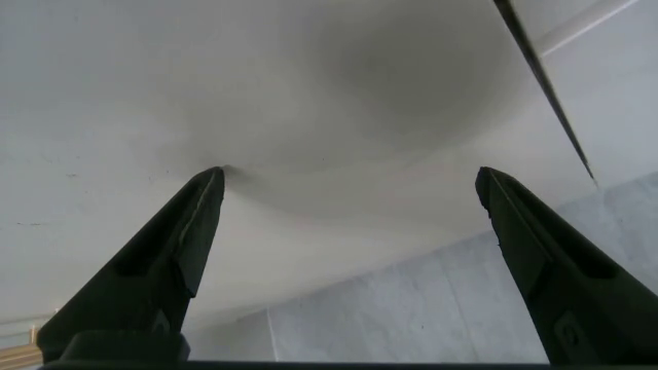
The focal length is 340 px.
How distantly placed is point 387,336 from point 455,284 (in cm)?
19.0

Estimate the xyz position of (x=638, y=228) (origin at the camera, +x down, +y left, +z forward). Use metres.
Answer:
(0.063, -0.429, 0.469)

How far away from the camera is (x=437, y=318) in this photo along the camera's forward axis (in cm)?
64.1

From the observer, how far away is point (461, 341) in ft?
1.99

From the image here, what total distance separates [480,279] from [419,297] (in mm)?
125

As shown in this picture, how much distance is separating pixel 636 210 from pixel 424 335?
398 millimetres

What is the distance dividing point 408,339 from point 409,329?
0.02 metres

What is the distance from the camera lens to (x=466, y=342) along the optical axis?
60.2 centimetres

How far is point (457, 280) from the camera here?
2.061 feet

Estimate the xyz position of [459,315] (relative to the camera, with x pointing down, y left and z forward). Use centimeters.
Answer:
(24.0, -23.7, 61.7)

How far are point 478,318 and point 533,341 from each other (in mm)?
85

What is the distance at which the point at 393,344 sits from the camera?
2.269ft

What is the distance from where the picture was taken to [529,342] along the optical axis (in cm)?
53.8

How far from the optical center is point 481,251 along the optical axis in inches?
23.88

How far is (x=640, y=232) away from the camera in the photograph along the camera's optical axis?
0.47 metres

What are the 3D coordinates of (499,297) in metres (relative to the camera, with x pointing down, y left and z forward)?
(0.195, -0.290, 0.577)

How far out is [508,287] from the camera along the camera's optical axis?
56.9cm
